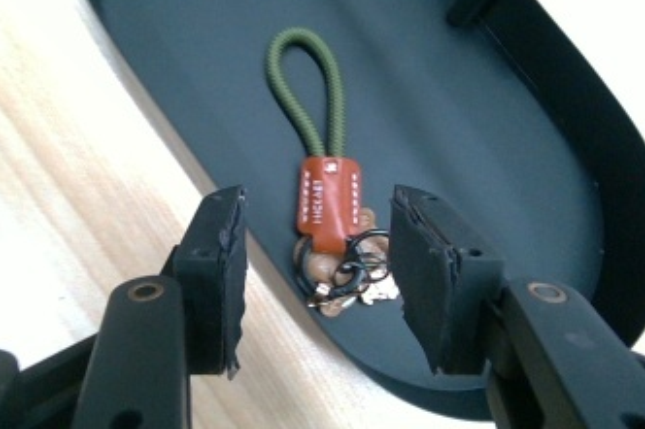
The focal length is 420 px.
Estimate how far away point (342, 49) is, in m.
0.20
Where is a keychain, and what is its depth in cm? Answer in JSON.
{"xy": [342, 247], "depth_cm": 17.7}
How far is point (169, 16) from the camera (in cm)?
19.5
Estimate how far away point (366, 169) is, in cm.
19.1
